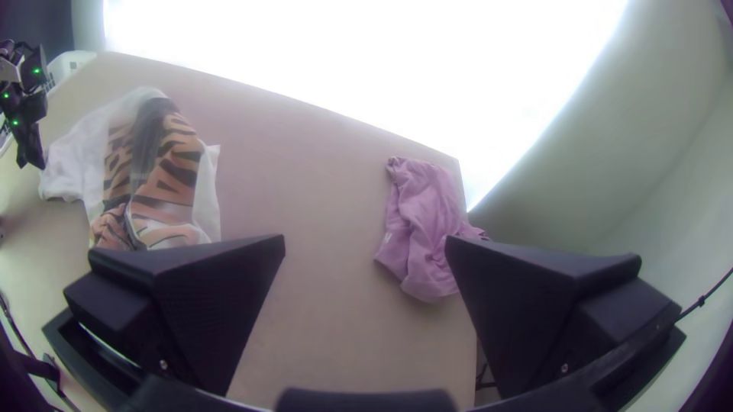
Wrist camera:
Compute the depth of point x=527, y=83 in camera coordinates. Tell me briefly. Answer: Close to 25.0 inches.
Estimate the camera's range to point x=521, y=233. Tell me briefly. Answer: Roughly 43.4 inches from the viewpoint.
Say whether point x=298, y=233 is located less than 8 inches from the camera that shot this. Reply YES or NO. Answer: NO
How far away from the viewer does point x=570, y=131 sit? Tell me briefly. Answer: 27.3 inches, roughly.
Which has the larger depth value, point x=445, y=302 or point x=474, y=255? Answer in a sentence. Answer: It would be point x=445, y=302.
I want to know how far point x=410, y=48 is from the camera. Tell me briefly. Answer: 25.5 inches, roughly.
Distance, point x=474, y=255 to point x=527, y=83? Tell me briefly. Answer: Estimated: 30.0 inches.
Estimate the distance that separates point x=298, y=233 and point x=570, y=131. Tell me briefly. Answer: Roughly 35.2 inches.
